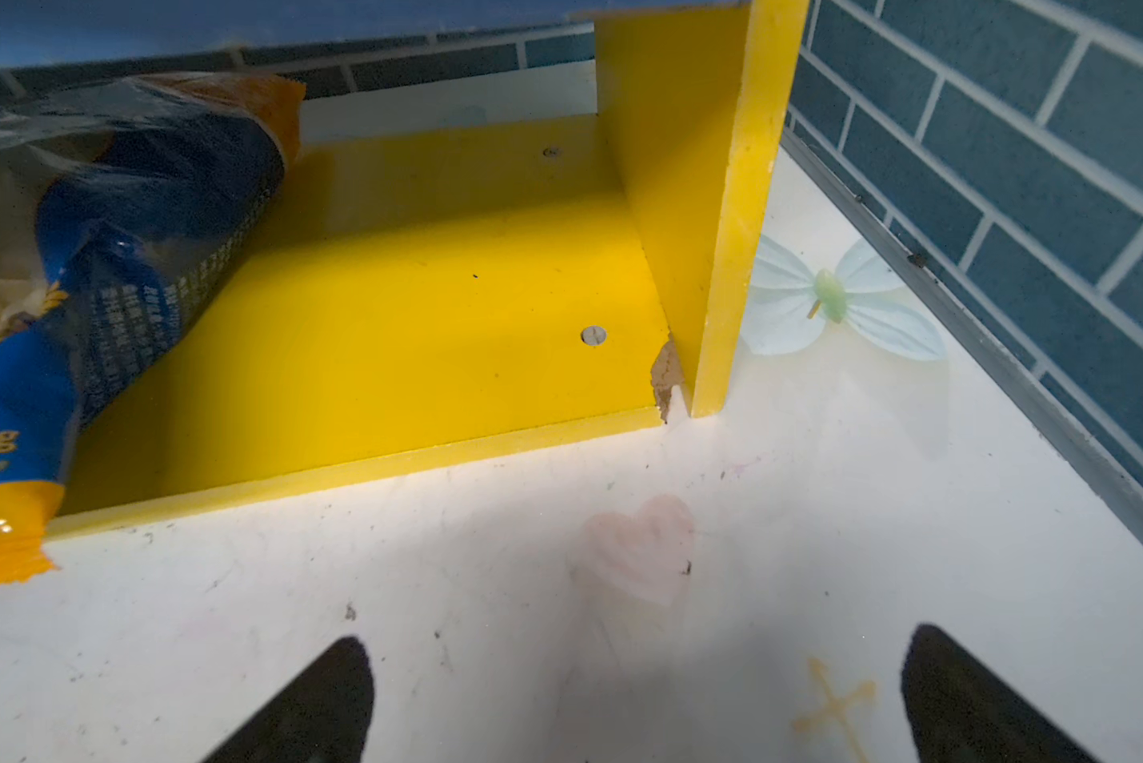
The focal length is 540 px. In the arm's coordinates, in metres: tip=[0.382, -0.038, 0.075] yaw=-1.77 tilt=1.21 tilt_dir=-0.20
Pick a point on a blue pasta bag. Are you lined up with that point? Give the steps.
Blue pasta bag: at (52, 221)
Spot straight below the gripper: (625, 734)
Error right in the picture ≈ -0.173 m
Error up in the picture ≈ 0.113 m
Picture right, in the arm's axes = (cos(yaw), sin(yaw)) = (cos(-1.77), sin(-1.77)) = (-0.198, -0.980)
Picture up, in the arm's axes = (-sin(yaw), cos(yaw)) = (0.980, -0.198)
Move = error right × picture right + error up × picture up = -0.173 × (-0.198, -0.980) + 0.113 × (0.980, -0.198) = (0.145, 0.147) m
Target = tip + move = (0.382, -0.038) + (0.145, 0.147) = (0.527, 0.109) m
Length of the move = √(0.145² + 0.147²) = 0.206 m
Lined up (within 0.02 m)? 0.206 ≥ 0.02, so no
